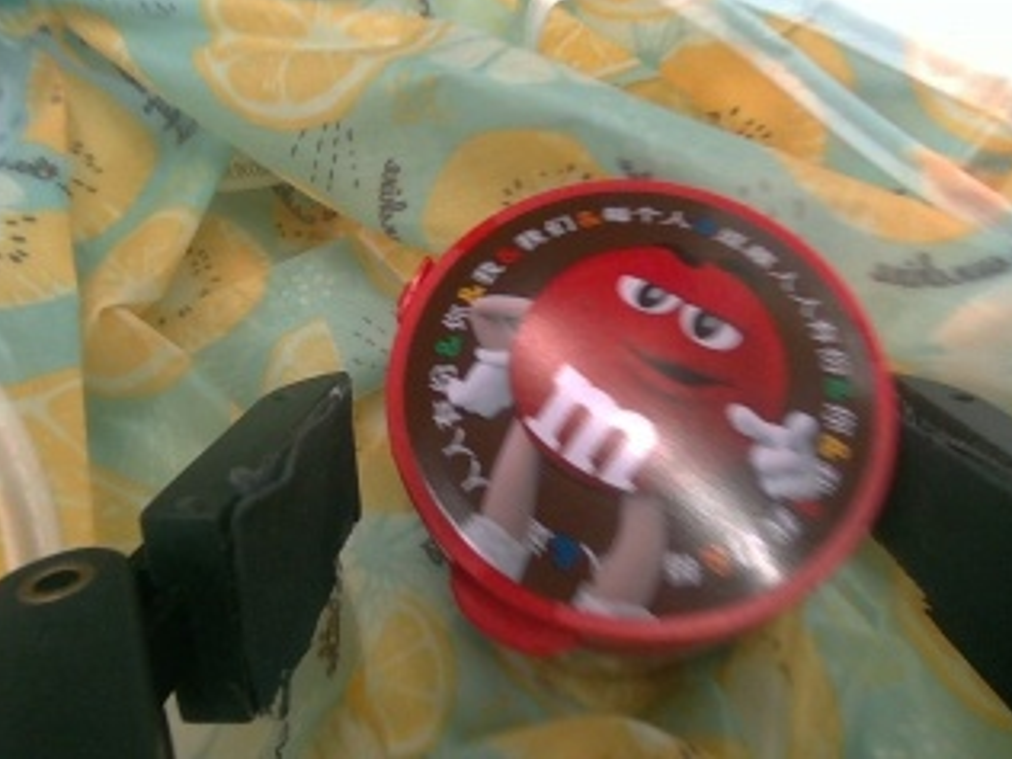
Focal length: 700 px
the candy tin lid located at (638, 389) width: 6.1 centimeters
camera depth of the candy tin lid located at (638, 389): 8.4 centimeters
